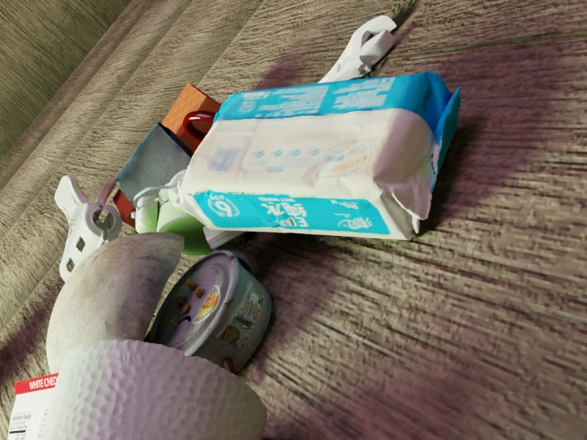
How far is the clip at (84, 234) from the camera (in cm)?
88.8
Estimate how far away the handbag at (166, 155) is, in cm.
89.8
